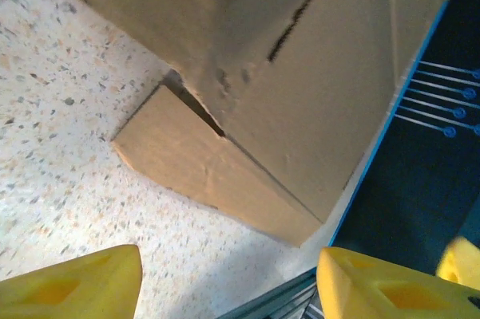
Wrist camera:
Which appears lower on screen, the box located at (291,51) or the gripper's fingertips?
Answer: The gripper's fingertips.
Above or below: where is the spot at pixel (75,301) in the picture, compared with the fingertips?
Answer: Below.
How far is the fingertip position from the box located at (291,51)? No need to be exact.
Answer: Around 15cm.
